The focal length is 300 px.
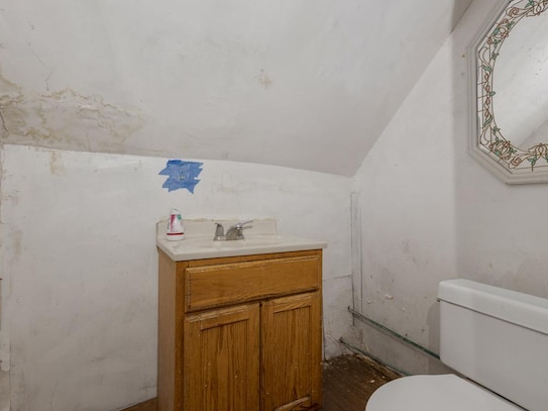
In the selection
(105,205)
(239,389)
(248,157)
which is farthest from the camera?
(248,157)

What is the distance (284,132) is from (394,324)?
1.25 metres

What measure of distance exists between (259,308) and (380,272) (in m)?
0.93

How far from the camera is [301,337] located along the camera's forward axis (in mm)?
1256

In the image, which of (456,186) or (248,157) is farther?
(248,157)

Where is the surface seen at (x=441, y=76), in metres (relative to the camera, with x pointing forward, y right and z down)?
(1.44, 0.83, -0.64)

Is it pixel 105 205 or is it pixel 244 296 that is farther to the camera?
pixel 105 205

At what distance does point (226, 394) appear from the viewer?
1084 millimetres

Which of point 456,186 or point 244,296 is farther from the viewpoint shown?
point 456,186

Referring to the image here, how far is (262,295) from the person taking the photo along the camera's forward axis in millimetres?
1165

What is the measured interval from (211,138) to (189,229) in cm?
47

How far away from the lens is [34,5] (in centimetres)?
94

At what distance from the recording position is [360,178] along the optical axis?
1.94 m

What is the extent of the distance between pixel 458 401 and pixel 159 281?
4.00ft

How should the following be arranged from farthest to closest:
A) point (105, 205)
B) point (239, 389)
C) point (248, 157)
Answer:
point (248, 157) → point (105, 205) → point (239, 389)

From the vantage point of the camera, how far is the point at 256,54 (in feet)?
4.12

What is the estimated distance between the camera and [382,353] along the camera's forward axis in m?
1.74

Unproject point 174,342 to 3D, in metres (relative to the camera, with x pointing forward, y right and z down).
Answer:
(1.02, -0.34, 0.47)

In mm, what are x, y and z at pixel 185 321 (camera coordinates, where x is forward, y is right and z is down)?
(1021, -301, 395)

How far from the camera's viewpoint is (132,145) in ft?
4.51

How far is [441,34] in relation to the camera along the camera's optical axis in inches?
55.4

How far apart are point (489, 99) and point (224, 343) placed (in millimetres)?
1459

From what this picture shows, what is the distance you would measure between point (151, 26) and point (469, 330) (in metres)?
1.54
